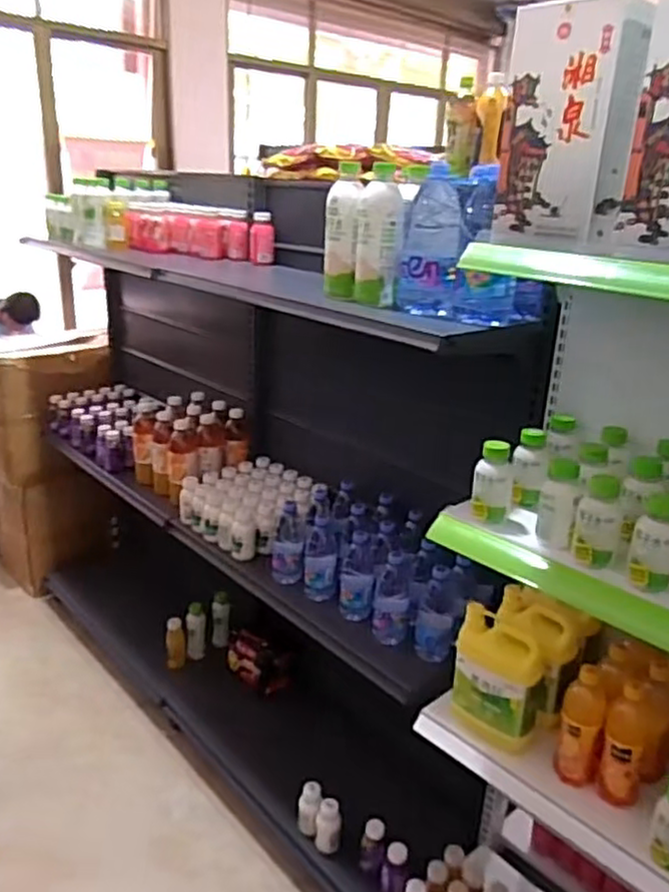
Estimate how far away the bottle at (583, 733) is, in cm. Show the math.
Edges: (592, 664), (570, 785)
True size ~ 19.7 cm
Size in pixels = sqrt((592 - 570)**2 + (785 - 664)**2) = 123 px
Focal length ~ 700 px
Distance = focal length * true size / size in pixels = 700 * 19.7 / 123 = 112.1 cm
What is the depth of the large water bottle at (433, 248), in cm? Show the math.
Edges: (445, 163), (421, 315)
True size ~ 26.6 cm
Size in pixels = sqrt((445 - 421)**2 + (315 - 163)**2) = 154 px
Distance = focal length * true size / size in pixels = 700 * 26.6 / 154 = 120.9 cm
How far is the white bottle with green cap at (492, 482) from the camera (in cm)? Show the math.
Edges: (495, 440), (488, 524)
True size ~ 13.2 cm
Size in pixels = sqrt((495 - 488)**2 + (524 - 440)**2) = 84 px
Distance = focal length * true size / size in pixels = 700 * 13.2 / 84 = 110.0 cm
